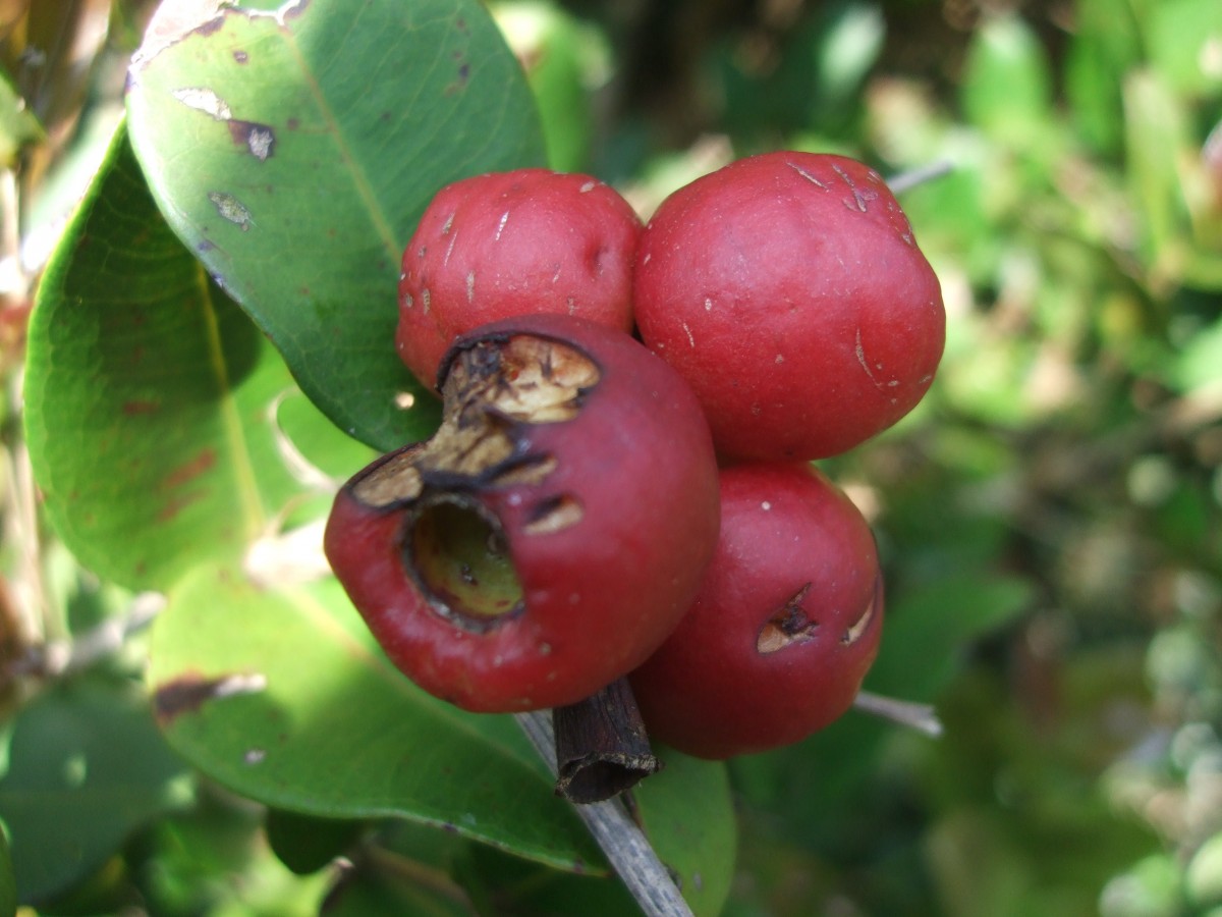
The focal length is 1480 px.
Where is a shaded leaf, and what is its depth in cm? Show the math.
Pixel: (340, 722)
Edges: (157, 631), (597, 851)
Apparent size = sqrt((597 - 157)**2 + (851 - 631)**2) = 492 px
True size ~ 4.0 cm
Depth = focal length * true size / apparent size = 1480 * 4.0 / 492 = 12.0 cm
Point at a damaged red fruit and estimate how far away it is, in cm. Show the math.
Pixel: (534, 518)
Edges: (409, 675), (659, 360)
Apparent size = sqrt((659 - 409)**2 + (675 - 360)**2) = 402 px
True size ~ 2.5 cm
Depth = focal length * true size / apparent size = 1480 * 2.5 / 402 = 9.2 cm
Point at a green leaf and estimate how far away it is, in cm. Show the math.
Pixel: (154, 398)
Edges: (117, 135), (198, 560)
Apparent size = sqrt((198 - 117)**2 + (560 - 135)**2) = 433 px
True size ~ 3.7 cm
Depth = focal length * true size / apparent size = 1480 * 3.7 / 433 = 12.6 cm
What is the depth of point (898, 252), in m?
0.102
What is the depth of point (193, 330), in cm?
12.6
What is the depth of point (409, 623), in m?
0.095
